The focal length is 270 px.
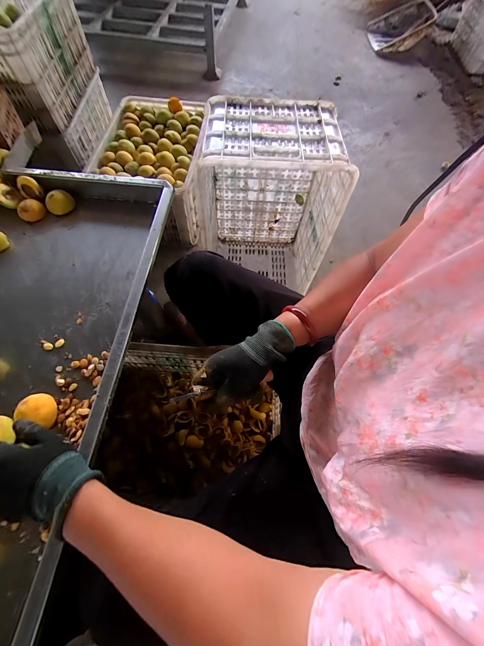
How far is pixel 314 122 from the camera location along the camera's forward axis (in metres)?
0.637

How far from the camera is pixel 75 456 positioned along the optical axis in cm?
29.7

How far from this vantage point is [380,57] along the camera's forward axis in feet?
5.549

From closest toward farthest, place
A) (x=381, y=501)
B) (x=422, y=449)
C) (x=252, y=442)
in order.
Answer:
(x=422, y=449), (x=381, y=501), (x=252, y=442)

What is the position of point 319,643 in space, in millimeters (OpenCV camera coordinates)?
(45, 187, 156)

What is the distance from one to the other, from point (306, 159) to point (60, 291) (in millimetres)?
574

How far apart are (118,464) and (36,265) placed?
0.520 meters

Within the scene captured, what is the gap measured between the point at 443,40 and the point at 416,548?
289.5cm

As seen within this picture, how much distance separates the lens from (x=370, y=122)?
4.852 ft

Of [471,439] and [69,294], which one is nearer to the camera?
[471,439]

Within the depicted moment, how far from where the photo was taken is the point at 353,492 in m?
0.251

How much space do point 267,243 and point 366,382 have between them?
2.907ft

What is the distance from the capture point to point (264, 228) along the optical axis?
102.9 centimetres

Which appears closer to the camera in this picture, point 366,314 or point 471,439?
point 471,439

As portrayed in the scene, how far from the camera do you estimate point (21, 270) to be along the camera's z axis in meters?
0.569

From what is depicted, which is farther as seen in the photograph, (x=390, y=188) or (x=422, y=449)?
(x=390, y=188)

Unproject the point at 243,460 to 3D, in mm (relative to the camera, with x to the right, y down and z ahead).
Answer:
(5, 376, 729)

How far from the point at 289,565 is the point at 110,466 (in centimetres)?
60.0

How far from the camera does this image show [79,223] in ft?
2.052

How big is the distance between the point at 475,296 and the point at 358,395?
0.495 feet

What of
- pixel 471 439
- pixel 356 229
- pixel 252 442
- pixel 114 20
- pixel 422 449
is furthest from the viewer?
pixel 114 20

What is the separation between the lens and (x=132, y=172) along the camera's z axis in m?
0.905

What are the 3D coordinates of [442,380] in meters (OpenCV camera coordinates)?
(0.152, 0.043, 0.202)
